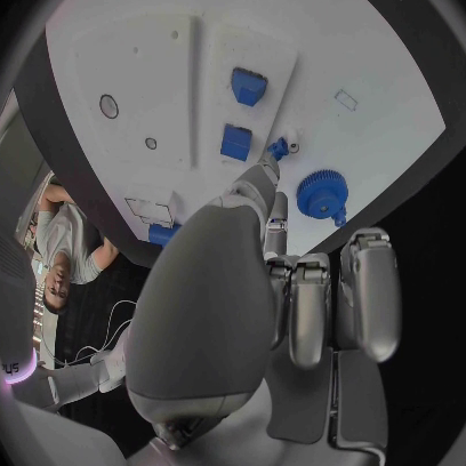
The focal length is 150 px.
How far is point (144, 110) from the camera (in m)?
0.09
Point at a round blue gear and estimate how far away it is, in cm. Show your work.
Position in the image: (322, 194)
Edge pixels: (320, 218), (324, 170)
Size in the image = √((324 − 320)² + (218 − 170)²) = 48 px
Physical size ≈ 4.7 cm
Depth = focal length × physical size ÷ size in the image = 150 × 4.7 ÷ 48 = 14.7 cm
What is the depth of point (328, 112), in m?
0.10
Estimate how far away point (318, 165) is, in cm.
13.9
